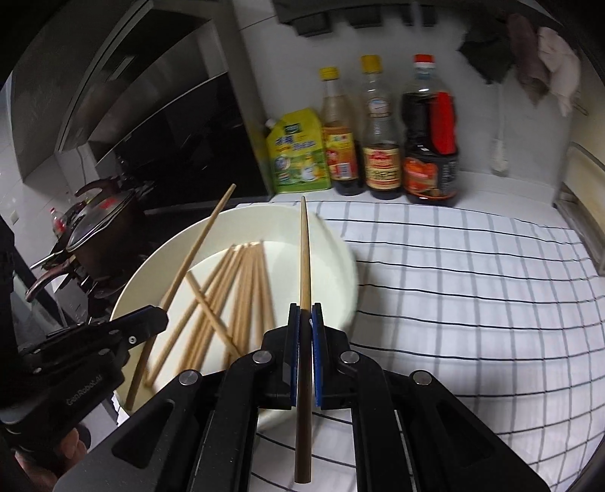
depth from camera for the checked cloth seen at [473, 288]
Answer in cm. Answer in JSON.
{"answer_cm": 22}
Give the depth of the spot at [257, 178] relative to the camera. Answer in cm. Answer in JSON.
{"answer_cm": 47}
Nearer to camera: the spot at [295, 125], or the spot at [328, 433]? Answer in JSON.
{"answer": "spot at [328, 433]"}
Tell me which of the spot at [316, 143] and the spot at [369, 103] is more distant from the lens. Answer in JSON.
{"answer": "spot at [316, 143]"}
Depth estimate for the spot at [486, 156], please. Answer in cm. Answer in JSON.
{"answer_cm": 31}
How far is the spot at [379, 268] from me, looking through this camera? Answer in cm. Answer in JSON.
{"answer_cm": 28}
